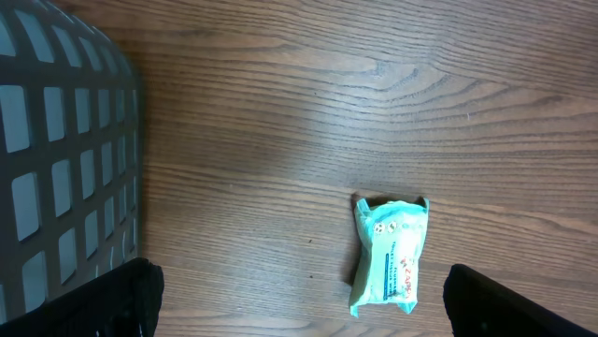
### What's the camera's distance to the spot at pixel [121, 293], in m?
0.079 m

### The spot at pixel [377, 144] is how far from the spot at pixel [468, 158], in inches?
3.7 in

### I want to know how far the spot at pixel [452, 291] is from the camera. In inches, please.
3.6 in

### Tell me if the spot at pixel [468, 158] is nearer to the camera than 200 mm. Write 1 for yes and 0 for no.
0

